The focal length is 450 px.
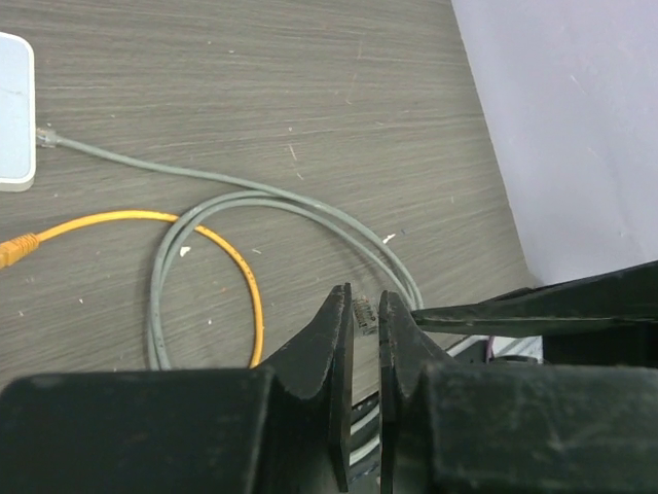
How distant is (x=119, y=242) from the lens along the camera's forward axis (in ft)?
1.168

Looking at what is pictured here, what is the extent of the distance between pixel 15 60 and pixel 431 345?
353 mm

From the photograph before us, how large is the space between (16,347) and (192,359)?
0.115m

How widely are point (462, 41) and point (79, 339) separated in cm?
65.8

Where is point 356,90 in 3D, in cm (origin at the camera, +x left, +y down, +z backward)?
(-3.4, -18.8, -53.1)

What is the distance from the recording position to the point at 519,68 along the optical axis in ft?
2.161

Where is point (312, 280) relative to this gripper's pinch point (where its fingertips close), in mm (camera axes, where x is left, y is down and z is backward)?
(28, 15, -300)

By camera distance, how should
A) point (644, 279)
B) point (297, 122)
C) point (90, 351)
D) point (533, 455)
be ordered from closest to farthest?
point (533, 455) < point (644, 279) < point (90, 351) < point (297, 122)

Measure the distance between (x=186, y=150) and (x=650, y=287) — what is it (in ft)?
1.186

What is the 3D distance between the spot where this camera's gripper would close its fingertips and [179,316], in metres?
0.261

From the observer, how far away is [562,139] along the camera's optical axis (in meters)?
0.631

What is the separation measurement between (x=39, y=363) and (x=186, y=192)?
16.4 centimetres

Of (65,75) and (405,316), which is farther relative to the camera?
(65,75)

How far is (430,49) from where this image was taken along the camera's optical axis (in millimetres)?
632

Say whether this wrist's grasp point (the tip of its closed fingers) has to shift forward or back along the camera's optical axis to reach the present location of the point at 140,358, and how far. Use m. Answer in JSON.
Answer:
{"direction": "forward", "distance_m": 0.201}

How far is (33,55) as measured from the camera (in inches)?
12.76

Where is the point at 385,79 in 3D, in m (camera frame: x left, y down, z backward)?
(-0.073, -0.214, -0.566)

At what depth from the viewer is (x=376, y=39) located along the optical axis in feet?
1.864

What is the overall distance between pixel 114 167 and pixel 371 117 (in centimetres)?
29.6

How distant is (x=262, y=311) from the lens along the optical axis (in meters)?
0.413

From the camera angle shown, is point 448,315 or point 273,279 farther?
point 273,279

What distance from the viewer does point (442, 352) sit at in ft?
0.290

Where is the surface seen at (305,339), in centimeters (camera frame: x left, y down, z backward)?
(0.5, 2.0, -10.0)

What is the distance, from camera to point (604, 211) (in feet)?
1.985

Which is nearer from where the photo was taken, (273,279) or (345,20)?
(273,279)

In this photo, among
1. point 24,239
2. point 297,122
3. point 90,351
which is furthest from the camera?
point 297,122

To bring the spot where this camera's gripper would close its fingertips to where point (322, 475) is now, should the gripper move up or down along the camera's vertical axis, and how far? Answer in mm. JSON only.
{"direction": "down", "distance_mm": 19}
